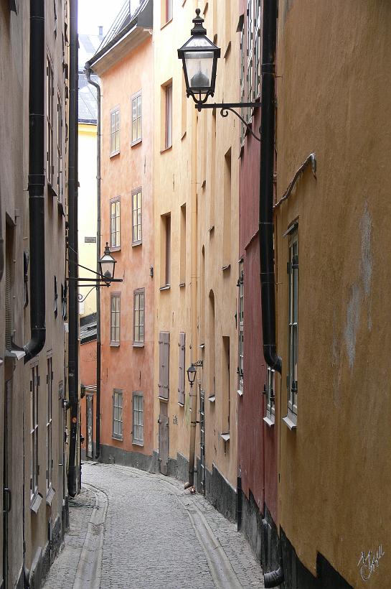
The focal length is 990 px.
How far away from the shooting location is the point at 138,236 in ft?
82.6

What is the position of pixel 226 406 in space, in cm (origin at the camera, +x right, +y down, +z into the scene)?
(46, 166, 1462)

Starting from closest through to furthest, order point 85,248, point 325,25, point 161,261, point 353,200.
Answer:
point 353,200, point 325,25, point 161,261, point 85,248

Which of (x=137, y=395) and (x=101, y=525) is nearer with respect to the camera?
(x=101, y=525)

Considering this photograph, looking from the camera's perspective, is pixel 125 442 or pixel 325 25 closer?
pixel 325 25

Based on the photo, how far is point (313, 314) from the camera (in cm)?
670

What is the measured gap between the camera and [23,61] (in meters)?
7.90

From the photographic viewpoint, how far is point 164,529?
44.5 ft

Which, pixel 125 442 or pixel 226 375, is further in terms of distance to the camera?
pixel 125 442

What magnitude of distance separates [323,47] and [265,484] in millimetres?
5193

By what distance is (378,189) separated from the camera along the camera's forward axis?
14.8ft

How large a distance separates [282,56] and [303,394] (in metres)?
3.15

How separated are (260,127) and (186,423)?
1182 cm

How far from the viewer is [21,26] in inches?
299

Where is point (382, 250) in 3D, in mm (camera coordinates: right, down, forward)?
(842, -198, 4441)

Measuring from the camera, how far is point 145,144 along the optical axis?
24781 mm

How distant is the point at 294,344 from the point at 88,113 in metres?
31.1

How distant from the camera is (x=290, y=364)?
828 cm

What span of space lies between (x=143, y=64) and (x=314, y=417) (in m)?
20.0

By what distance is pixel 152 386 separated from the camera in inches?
947

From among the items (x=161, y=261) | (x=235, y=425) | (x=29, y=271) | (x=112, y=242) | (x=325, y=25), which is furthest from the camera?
(x=112, y=242)

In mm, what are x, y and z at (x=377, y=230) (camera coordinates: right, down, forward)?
(838, -292, 4543)

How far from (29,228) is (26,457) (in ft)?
6.14
